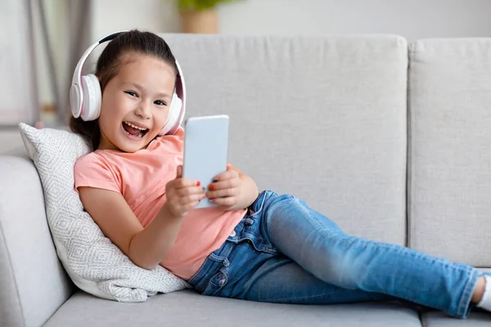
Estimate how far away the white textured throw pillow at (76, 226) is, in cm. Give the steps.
Edges: (20, 123), (146, 300)
Real size ≈ 35.7 cm
Size in the image = sqrt((146 - 20)^2 + (300 - 123)^2) = 217 px
Focal length ≈ 1150 px
Depth = focal length * real size / size in the image = 1150 * 35.7 / 217 = 189.2 cm
